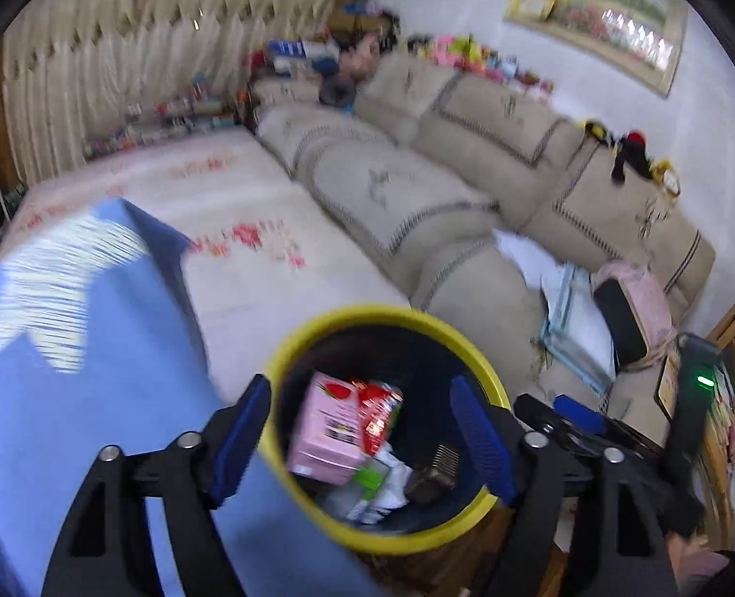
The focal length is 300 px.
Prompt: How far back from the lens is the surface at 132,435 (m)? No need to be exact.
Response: It's roughly 0.12 metres from the lens.

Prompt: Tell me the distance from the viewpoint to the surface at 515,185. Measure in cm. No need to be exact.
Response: Close to 108 centimetres.

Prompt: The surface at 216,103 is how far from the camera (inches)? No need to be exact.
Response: I'd say 66 inches.

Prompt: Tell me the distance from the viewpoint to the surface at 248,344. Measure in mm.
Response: Depth: 750 millimetres.

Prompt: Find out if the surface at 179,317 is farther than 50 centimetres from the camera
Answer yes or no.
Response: no

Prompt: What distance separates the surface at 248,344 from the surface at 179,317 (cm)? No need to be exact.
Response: It's about 59 centimetres.

